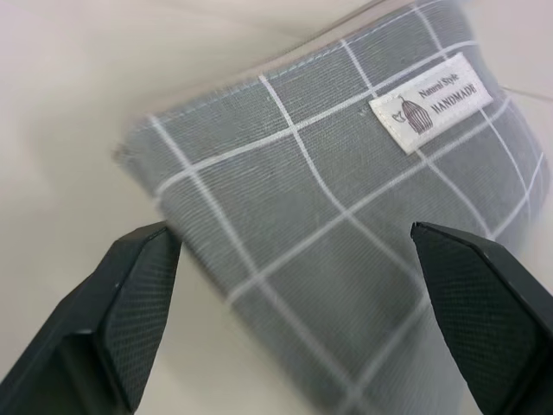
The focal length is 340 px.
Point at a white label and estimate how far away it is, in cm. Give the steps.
Location: (444, 95)
Edge pixels: (415, 77), (447, 128)
Apparent size = √((447 - 415)² + (128 - 77)²) = 60 px
Actual size ≈ 2.4 cm
Depth = focal length · actual size / apparent size = 340 · 2.4 / 60 = 13.6 cm
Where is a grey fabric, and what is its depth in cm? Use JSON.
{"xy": [277, 175], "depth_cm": 10.4}
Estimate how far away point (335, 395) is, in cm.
8.4
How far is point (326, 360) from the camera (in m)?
0.086
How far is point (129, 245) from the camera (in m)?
0.074
